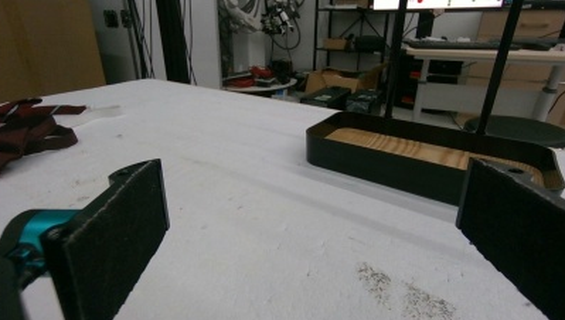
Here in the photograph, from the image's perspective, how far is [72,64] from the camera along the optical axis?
1.68 meters

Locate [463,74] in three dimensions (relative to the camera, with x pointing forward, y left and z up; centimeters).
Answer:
(202.6, -119.5, 56.6)

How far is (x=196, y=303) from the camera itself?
157mm

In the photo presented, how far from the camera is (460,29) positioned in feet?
7.76

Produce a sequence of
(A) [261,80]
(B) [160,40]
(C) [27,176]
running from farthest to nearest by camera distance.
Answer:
(A) [261,80]
(B) [160,40]
(C) [27,176]

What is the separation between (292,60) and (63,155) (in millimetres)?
3364

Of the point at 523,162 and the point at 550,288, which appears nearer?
the point at 550,288

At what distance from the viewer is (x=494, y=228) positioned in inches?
3.16

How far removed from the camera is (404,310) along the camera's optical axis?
0.15 meters

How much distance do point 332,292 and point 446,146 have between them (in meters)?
0.22

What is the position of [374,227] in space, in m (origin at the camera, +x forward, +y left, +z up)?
(0.214, -0.064, -0.047)

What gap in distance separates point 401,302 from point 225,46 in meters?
3.07

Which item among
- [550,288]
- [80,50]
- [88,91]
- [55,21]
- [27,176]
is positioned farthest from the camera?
[80,50]

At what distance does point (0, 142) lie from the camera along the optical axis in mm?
282

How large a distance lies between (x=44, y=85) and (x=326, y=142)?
6.185ft

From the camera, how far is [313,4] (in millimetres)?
3144

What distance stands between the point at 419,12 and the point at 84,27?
1.79 m

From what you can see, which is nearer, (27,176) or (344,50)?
(27,176)

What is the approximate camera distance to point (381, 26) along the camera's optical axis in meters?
2.95

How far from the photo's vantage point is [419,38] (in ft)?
5.08

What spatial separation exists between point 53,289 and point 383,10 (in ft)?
5.71

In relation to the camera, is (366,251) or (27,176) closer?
(366,251)

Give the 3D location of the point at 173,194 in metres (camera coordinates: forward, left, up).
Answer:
(0.250, 0.089, -0.028)
